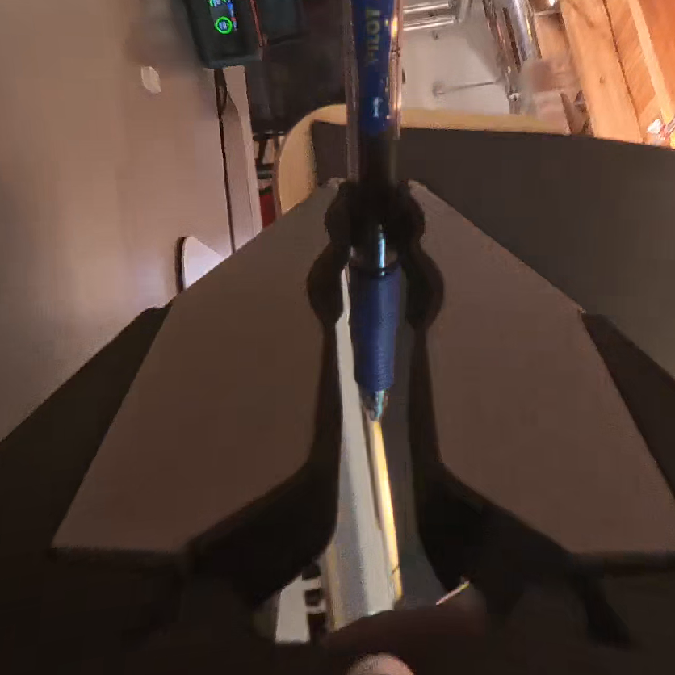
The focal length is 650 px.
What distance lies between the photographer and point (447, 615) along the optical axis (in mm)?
131

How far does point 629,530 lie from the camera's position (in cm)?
6.8

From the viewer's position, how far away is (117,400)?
0.276 ft

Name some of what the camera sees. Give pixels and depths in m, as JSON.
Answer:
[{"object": "blue pen", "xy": [375, 10], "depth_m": 0.096}]

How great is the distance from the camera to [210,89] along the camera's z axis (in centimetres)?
54.4

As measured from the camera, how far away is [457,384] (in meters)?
0.084

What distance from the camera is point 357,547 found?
0.324 m

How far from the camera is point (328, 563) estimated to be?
342 mm

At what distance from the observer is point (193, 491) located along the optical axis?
0.241ft

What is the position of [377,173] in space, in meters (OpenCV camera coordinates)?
(0.008, -0.031, 0.117)

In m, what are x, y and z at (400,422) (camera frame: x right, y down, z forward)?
(0.036, 0.042, 0.357)
